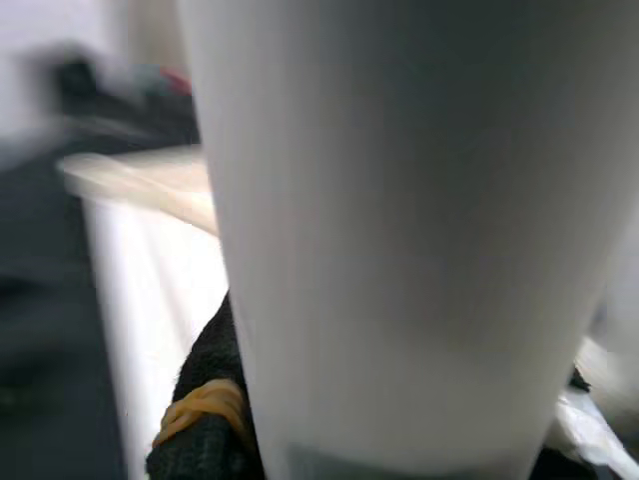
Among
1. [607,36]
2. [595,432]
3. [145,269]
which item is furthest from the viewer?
[145,269]

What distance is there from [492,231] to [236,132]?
0.107 ft

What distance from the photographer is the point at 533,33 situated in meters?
0.040

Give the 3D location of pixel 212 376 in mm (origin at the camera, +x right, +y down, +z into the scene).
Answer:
(-18, 24, 67)

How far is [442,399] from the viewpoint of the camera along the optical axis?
0.058 meters

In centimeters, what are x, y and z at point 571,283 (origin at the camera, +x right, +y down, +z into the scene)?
(3.2, 0.6, 5.2)

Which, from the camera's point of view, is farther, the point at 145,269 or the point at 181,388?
the point at 145,269

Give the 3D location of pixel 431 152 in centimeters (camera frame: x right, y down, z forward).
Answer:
(1.2, -0.9, 4.4)

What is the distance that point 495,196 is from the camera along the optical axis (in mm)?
45

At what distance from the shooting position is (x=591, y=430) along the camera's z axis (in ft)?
0.215

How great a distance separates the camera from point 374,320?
2.07 inches

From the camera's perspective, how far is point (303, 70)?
4.4 centimetres

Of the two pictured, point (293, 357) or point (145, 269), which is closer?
point (293, 357)

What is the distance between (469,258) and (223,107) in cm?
3.5

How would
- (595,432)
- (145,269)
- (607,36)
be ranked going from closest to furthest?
(607,36) → (595,432) → (145,269)

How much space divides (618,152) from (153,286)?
0.367 metres

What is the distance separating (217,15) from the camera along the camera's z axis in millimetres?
45

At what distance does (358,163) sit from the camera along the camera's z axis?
4.5cm

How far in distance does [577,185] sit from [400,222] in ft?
0.067

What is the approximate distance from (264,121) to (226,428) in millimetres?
47

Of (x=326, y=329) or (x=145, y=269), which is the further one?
(x=145, y=269)

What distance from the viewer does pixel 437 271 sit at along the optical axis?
49 mm

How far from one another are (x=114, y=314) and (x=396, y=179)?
343 mm
